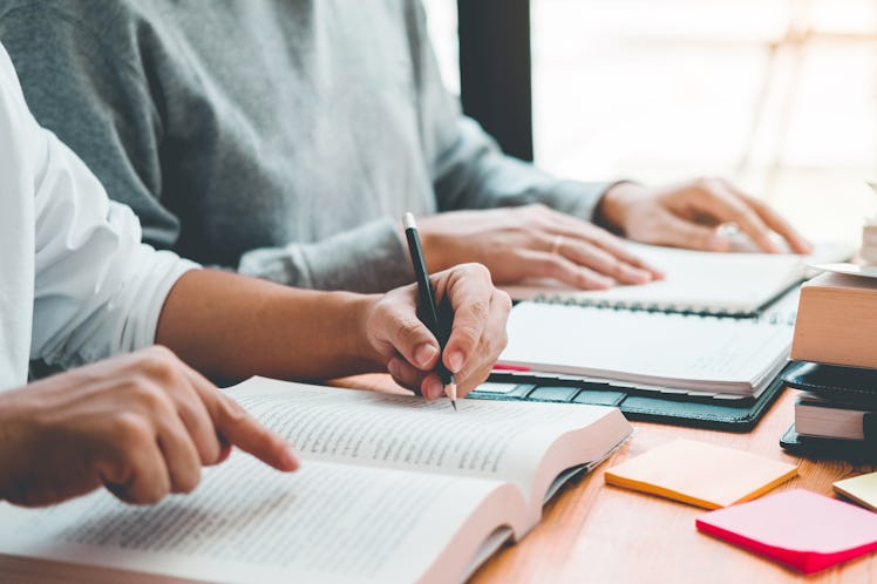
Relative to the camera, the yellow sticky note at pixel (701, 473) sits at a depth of seven hundred forty-five millimetres.
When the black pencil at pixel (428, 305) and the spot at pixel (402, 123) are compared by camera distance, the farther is the spot at pixel (402, 123).
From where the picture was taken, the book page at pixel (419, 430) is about seven hundred forty-three millimetres away.
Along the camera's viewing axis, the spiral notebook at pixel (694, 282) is one thousand fifty-six millimetres out.
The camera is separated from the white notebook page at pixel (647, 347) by eight hundred ninety-six millimetres.
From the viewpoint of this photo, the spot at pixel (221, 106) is one thousand fifty-seven millimetres away.
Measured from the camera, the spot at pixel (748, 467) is seven hundred fifty-one millimetres away.
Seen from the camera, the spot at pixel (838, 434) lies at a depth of seven hundred seventy millimetres.
